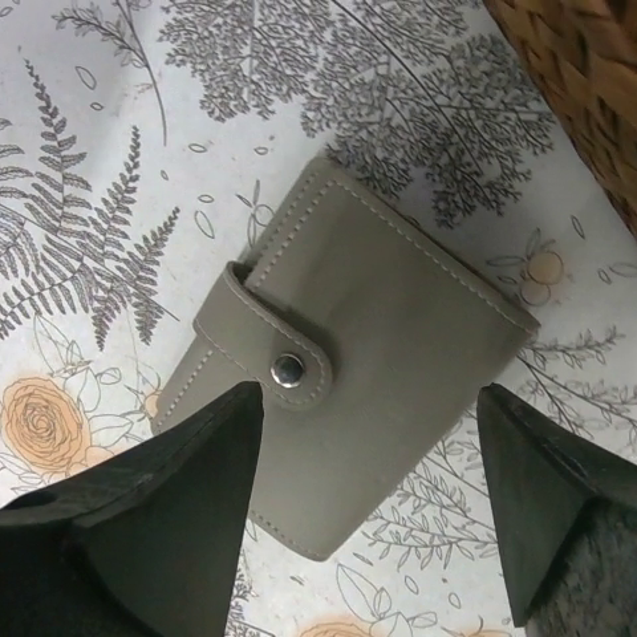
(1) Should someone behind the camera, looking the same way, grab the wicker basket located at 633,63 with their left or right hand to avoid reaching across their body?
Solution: right
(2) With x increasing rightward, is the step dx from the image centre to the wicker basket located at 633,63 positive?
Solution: yes
